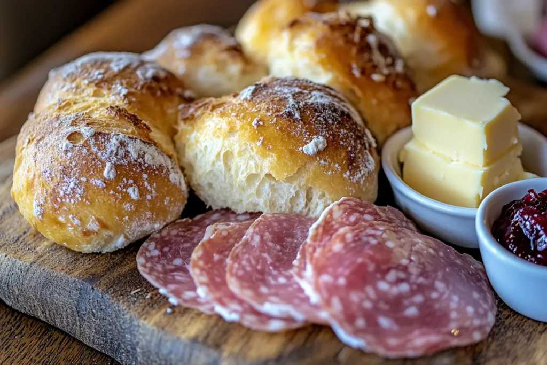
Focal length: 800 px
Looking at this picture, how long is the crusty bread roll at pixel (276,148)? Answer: 8.9 cm
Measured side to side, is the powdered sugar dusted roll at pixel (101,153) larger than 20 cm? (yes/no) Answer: no
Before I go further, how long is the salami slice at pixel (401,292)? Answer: 7.1 cm
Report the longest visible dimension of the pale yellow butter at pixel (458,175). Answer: 5.9 cm
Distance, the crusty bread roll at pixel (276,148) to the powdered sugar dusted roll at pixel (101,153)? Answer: 7.4 cm
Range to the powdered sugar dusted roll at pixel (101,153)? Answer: 33.9 cm
